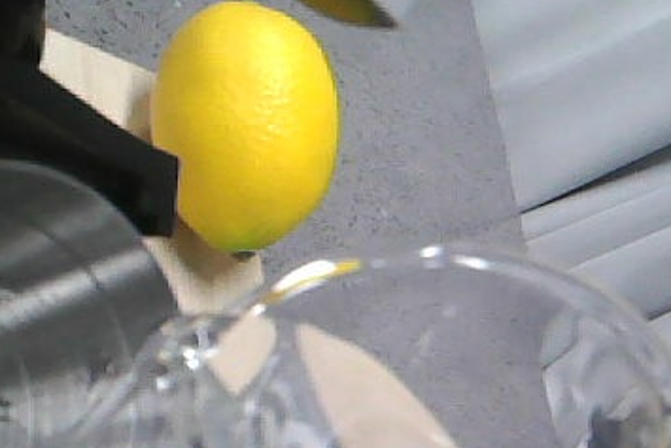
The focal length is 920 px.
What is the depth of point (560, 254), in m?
0.660
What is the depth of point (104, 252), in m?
0.122
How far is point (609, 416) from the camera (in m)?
0.176
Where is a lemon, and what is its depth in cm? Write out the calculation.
Pixel: (244, 104)
Edge pixels: (244, 2), (244, 250)
Size in pixels = 250 - 2 = 248 px
True size ≈ 8.3 cm
Depth = focal length · true size / size in pixels = 920 · 8.3 / 248 = 30.8 cm
